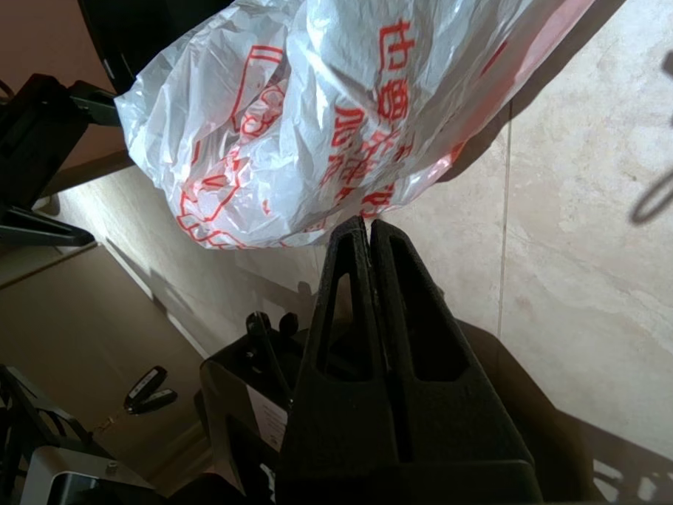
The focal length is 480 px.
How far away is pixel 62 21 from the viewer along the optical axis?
2.360ft

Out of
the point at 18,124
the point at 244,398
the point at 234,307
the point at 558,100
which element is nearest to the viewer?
the point at 18,124

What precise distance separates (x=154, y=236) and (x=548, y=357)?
100.1 cm

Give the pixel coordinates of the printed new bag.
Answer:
[315,118]

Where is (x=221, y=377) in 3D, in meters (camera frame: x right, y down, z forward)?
(-0.141, 0.152, 0.580)

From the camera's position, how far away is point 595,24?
1.251ft

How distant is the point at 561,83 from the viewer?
0.417 metres

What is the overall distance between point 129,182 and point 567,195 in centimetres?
105.9

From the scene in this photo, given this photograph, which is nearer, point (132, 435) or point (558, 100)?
point (558, 100)

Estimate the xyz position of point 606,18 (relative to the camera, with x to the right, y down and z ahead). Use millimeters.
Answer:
(209, -182, 375)

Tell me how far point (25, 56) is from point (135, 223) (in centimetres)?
64.5

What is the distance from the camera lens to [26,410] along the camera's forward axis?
57.2cm

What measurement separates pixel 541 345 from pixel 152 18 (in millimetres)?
514

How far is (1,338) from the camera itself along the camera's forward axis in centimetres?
126.5

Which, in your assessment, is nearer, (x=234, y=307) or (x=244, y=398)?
(x=244, y=398)

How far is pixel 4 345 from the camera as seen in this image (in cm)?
125.8

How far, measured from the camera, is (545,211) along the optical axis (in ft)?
1.569

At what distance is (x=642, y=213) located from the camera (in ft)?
1.365
